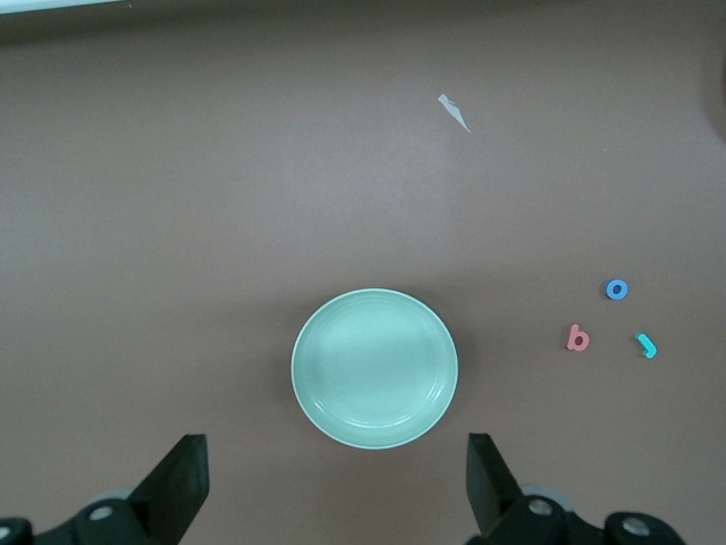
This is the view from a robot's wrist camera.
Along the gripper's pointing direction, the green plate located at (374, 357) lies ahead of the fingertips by 0.372 metres.
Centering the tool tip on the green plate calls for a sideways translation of 0.020 metres right.
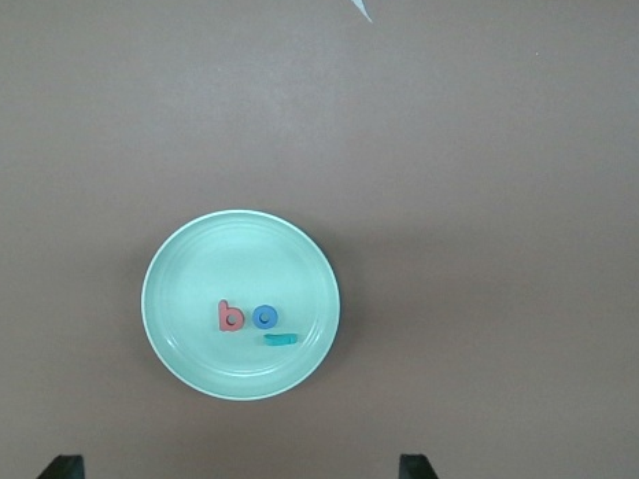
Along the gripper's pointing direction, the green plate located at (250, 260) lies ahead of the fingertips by 0.382 metres.
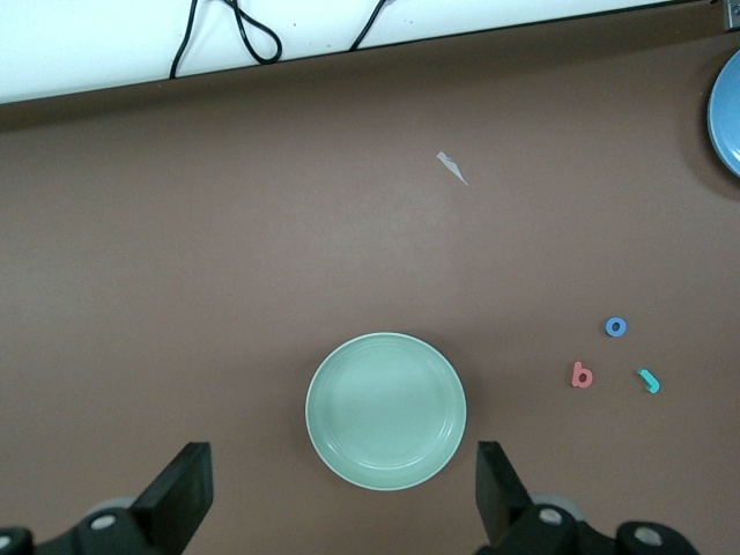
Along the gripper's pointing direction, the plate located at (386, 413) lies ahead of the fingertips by 0.396 metres.
